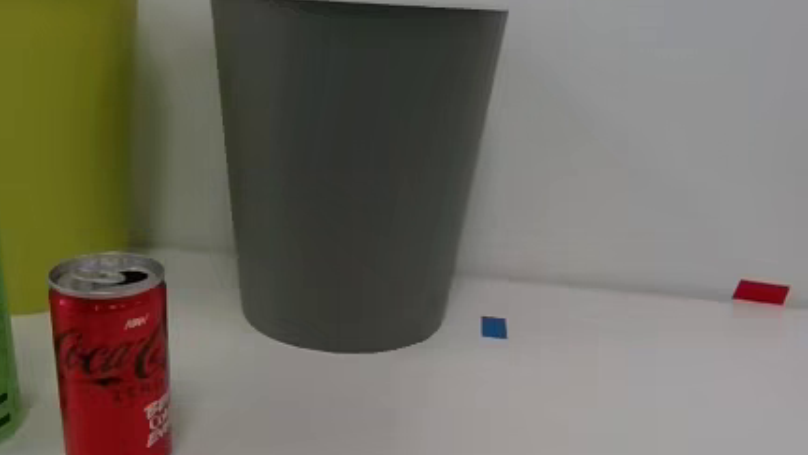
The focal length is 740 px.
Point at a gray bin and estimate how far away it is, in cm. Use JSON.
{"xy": [350, 169], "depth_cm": 45.6}
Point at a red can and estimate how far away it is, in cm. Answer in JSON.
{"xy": [111, 332], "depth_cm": 32.5}
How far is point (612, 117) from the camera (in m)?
0.609
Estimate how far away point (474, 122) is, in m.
0.487
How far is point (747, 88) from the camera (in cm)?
58.9
